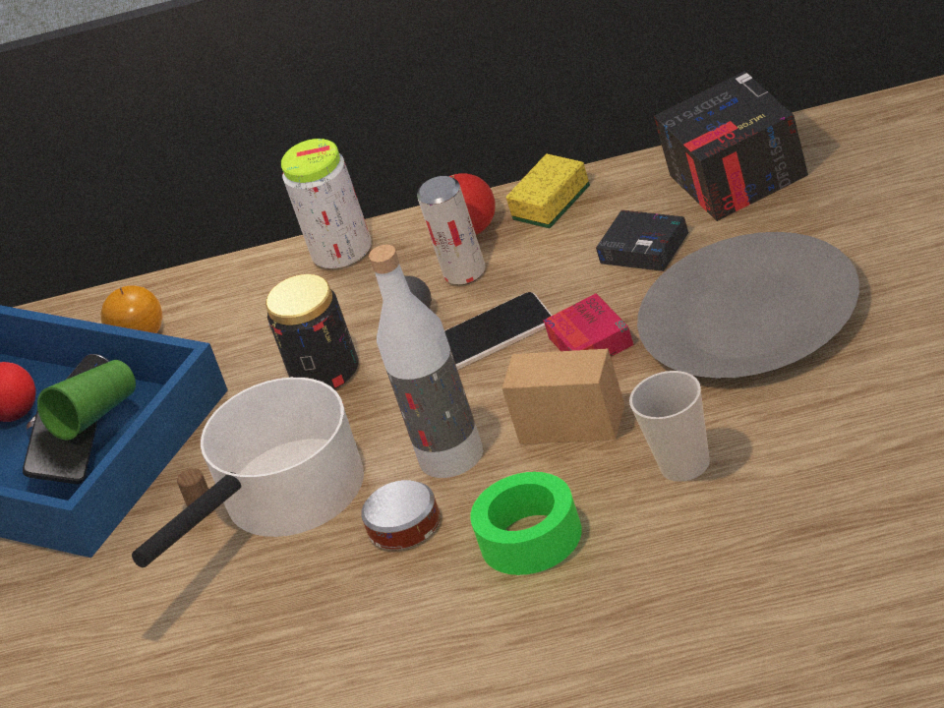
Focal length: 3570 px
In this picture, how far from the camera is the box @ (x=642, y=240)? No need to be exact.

4.3m

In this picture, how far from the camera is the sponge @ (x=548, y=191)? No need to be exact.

4.4m

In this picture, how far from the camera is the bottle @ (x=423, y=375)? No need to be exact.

4.0m

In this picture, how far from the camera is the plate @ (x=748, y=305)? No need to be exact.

4.2m

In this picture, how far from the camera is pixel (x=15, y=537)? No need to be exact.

4.2m

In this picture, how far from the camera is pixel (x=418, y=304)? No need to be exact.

4.0m

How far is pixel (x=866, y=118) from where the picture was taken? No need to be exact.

4.4m

